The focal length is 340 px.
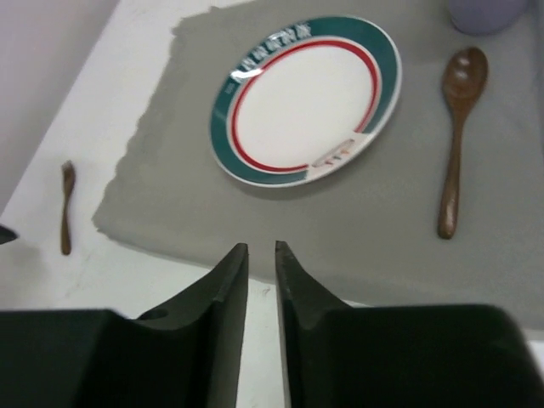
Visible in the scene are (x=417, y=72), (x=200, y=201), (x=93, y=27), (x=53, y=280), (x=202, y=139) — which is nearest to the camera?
(x=417, y=72)

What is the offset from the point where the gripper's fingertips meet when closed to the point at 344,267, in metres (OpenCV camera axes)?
(0.061, 0.028, 0.115)

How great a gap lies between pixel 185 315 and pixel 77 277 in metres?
0.411

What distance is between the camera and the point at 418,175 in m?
0.263

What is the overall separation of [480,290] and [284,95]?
10.06 inches

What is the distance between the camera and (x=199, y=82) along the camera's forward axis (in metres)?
0.435

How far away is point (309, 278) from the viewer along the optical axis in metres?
0.100

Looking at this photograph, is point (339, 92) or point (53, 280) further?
point (53, 280)

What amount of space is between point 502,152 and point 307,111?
17.2 centimetres

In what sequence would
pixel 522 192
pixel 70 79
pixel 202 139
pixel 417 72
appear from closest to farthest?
pixel 522 192
pixel 417 72
pixel 202 139
pixel 70 79

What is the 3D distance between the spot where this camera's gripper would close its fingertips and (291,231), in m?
0.150

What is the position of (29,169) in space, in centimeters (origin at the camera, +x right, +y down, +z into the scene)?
(-42.9, -6.5, 58.2)

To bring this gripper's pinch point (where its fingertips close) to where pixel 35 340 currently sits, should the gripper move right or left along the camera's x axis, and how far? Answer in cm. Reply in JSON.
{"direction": "left", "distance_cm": 1.8}

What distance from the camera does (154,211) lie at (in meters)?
0.387

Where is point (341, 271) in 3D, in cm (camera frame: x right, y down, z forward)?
(5.3, 5.1, 26.4)

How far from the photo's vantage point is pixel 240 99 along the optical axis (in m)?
0.379

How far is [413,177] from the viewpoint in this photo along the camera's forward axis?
26.5cm

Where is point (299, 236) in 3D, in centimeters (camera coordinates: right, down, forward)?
(2.2, 2.6, 29.2)

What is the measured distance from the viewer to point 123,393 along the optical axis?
0.036m

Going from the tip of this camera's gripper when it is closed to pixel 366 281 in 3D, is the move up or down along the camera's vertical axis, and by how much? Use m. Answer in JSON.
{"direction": "down", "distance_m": 0.037}

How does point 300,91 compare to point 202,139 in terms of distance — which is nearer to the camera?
point 300,91

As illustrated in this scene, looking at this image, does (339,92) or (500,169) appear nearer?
(500,169)

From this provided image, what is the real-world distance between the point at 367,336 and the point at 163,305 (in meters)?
0.061

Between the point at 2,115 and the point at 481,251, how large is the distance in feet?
2.532

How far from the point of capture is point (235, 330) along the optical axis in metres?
0.098

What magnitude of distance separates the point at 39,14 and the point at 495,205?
2.695 feet

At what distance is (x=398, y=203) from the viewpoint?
262 mm
